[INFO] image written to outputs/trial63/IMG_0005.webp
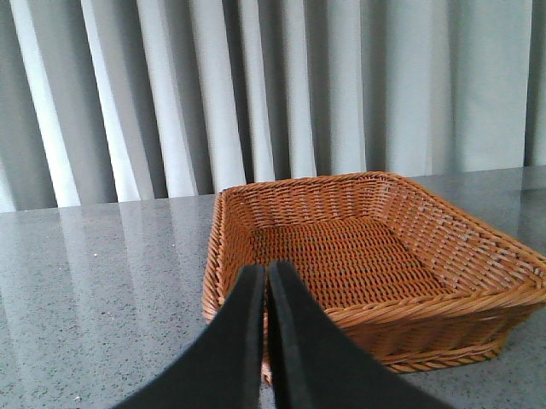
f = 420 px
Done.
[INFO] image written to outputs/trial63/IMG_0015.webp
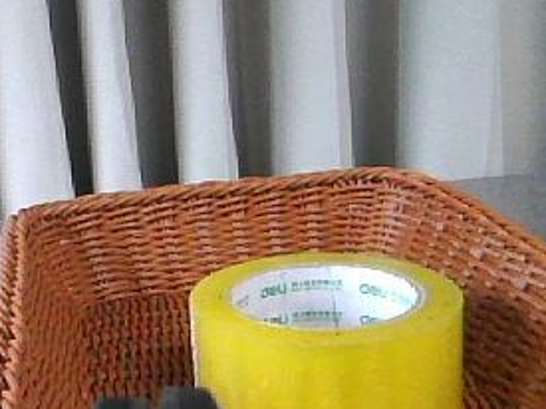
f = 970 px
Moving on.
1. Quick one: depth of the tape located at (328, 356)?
35.7 centimetres
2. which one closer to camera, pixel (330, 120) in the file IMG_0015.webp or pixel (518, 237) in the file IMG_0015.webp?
Pixel (518, 237) in the file IMG_0015.webp
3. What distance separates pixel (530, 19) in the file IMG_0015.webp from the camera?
79.5 centimetres
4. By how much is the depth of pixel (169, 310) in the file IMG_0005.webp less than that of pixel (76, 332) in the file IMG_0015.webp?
9.2 centimetres
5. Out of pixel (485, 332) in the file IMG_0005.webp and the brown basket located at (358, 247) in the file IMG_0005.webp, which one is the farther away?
The brown basket located at (358, 247) in the file IMG_0005.webp
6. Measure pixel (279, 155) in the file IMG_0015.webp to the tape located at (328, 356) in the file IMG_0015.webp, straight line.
46.7 centimetres
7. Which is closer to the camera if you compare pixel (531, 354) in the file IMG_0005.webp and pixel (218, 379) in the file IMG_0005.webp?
Pixel (218, 379) in the file IMG_0005.webp
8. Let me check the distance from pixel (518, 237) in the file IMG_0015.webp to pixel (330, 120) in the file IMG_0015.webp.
35.7 centimetres
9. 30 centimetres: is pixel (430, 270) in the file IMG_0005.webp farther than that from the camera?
Yes
